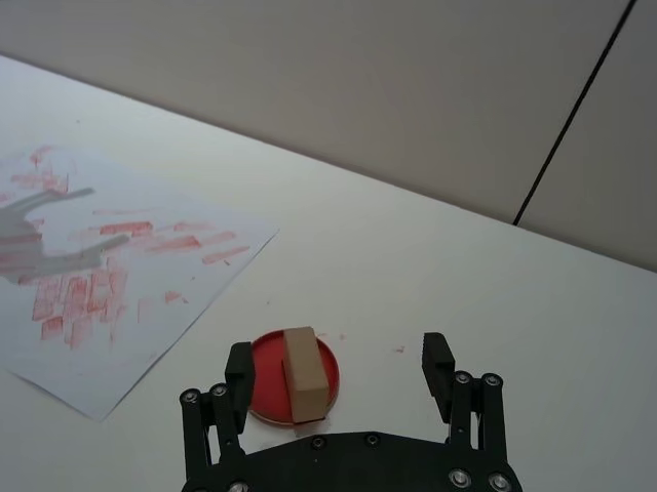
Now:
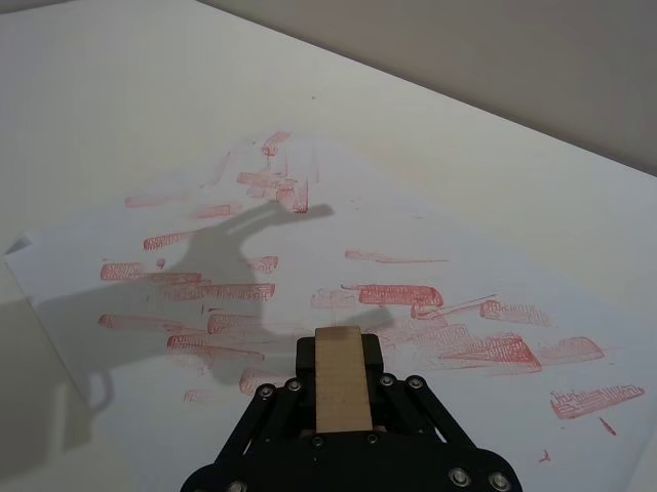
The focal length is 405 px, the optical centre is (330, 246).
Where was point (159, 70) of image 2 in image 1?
out of view
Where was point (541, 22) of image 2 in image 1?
[215, 67]
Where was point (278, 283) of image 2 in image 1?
[44, 232]
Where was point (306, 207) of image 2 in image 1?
[66, 190]
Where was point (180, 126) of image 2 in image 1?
out of view
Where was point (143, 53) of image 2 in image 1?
out of view
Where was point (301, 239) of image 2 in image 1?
[61, 208]
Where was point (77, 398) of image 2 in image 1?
out of view
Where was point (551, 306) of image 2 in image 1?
[215, 221]
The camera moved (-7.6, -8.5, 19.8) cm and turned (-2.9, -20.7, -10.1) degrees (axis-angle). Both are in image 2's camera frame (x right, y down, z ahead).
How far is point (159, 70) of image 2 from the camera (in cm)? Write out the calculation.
In image 1: out of view, so can't triangulate
Depth by eye ≈ 40.6 cm
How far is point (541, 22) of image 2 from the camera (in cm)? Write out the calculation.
In image 1: (215, 67)
Lens distortion: small
With the camera's turn undone = (215, 67) rotated by (2.9, 20.7, 10.1) degrees = (398, 41)
Shift in x = 398 − 541 = -143 px
Pixels from centre = 398 − 330 = 68 px
Depth = (focal length × move right − pixels from centre × move ahead) ÷ shift = (405 × (-7.6) − 68 × 19.8) ÷ (-143) = (-3078 − 1346.4) ÷ (-143) = -4424.4 ÷ (-143) = 30.9 cm
